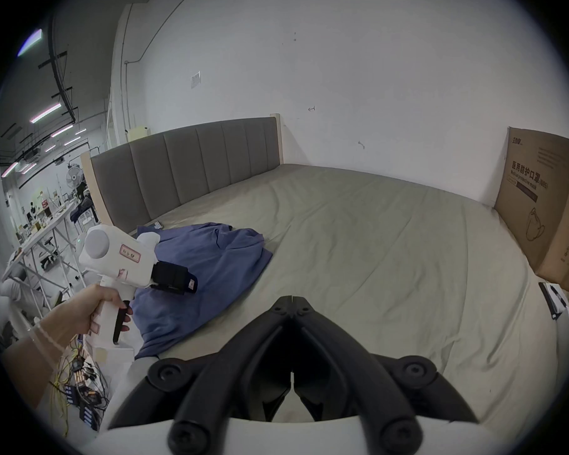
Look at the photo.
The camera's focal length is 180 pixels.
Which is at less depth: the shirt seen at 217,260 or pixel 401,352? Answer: pixel 401,352
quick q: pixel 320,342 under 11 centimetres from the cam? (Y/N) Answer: Y
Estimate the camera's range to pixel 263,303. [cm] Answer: approximately 29.9 centimetres
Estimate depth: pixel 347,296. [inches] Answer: approximately 11.7 inches
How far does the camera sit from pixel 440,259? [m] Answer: approximately 0.328 metres
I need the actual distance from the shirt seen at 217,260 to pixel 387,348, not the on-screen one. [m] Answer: approximately 0.381 metres
